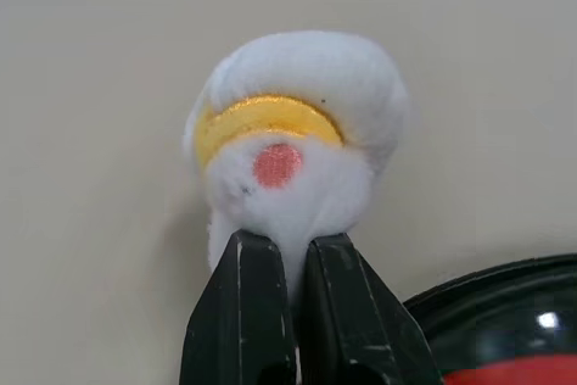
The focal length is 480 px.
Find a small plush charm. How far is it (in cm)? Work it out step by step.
Pixel: (297, 117)
Edges: (194, 107), (370, 193)
Span in pixels = sqrt((370 - 194)**2 + (193 - 107)**2) = 196 px
Actual span ~ 4.0 cm
Depth = focal length * actual span / span in pixels = 480 * 4.0 / 196 = 9.8 cm
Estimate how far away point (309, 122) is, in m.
0.09
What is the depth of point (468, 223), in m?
0.13
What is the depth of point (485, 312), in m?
0.11
